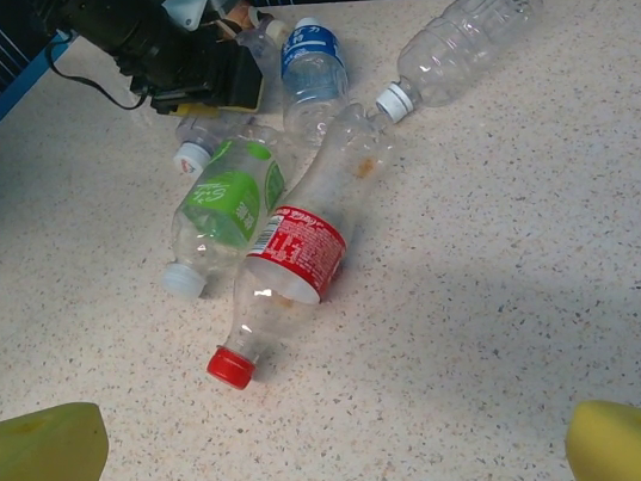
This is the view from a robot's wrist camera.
Tell which is farther away: the red-labelled bottle at pixel (296, 258) or the green-labelled bottle at pixel (225, 205).
The green-labelled bottle
How far is the surface at (7, 30) from where the picture was taken?
0.738 metres
what depth is the surface at (374, 75) at
0.497 metres
dist the green-labelled bottle at pixel (225, 205) to the surface at (108, 419)?
0.187 metres
camera to the surface at (413, 371) distance pls
0.311 metres
Range to the surface at (108, 419)?
0.355 metres
Between the surface at (195, 310) and the surface at (284, 426), which is nearer the lens?
The surface at (284, 426)
Can you estimate how far the surface at (284, 426) is from the red-labelled bottle at pixel (296, 258)?
0.115 metres
